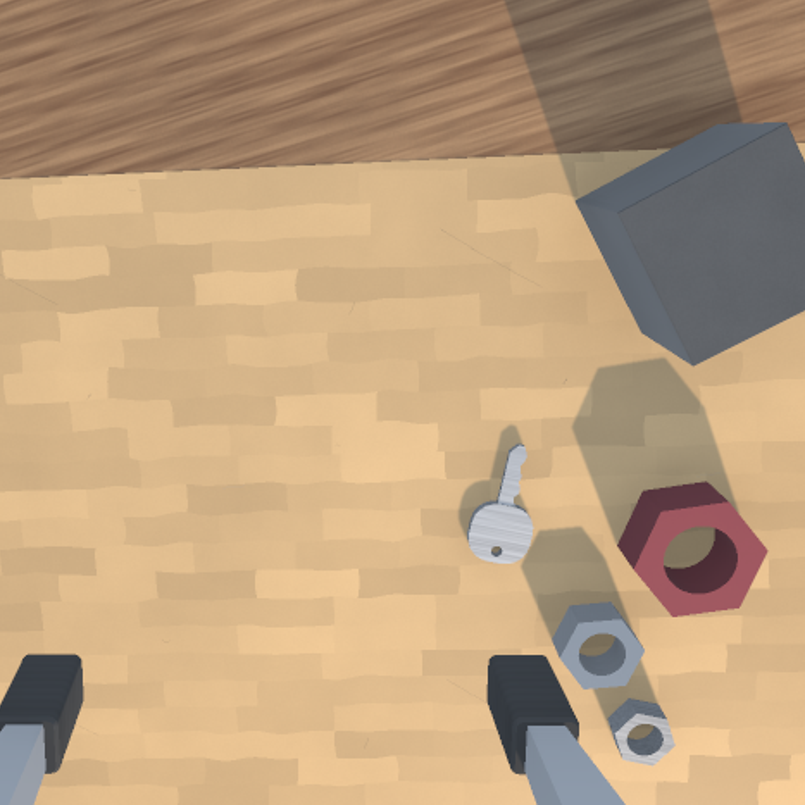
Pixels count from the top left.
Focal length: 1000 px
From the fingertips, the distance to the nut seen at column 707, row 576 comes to 9.7 inches.
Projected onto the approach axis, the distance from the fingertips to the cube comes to 5.8 inches.
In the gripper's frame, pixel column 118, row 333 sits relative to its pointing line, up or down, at 0.4 inches up.
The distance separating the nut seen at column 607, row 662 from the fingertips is 9.8 inches.
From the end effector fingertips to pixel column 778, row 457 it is 10.3 inches.
